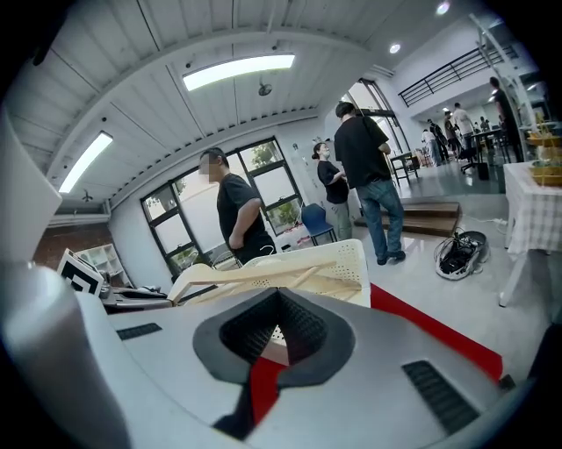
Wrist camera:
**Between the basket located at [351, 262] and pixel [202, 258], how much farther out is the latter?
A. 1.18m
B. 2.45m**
B

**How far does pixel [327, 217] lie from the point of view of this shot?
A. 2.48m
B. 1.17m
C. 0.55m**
A

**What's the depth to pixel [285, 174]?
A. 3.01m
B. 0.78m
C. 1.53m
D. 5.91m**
A

